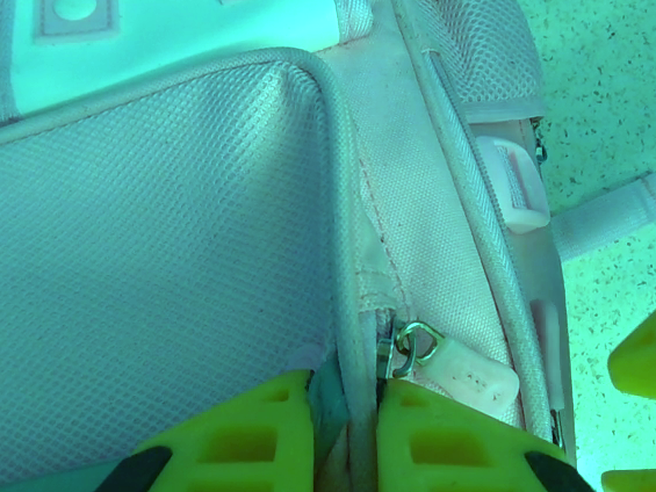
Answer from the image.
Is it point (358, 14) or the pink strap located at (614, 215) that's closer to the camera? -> Point (358, 14)
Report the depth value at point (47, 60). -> 5.5 in
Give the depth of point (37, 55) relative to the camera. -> 5.5 in
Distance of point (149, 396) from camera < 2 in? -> No
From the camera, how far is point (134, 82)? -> 5.4 in
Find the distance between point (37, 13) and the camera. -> 5.6 in
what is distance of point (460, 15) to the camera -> 6.5 in
